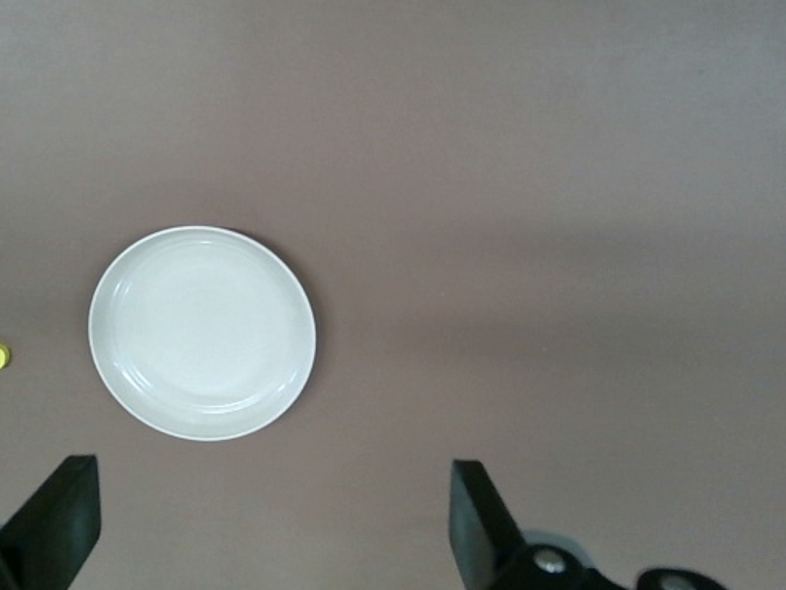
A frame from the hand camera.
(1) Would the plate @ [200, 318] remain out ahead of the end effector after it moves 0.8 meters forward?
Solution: no
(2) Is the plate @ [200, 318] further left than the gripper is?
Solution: yes
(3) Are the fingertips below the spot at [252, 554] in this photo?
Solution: no
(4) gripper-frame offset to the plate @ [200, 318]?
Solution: left 0.093 meters, down 0.040 meters and forward 0.373 meters
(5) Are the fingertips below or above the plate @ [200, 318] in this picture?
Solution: below
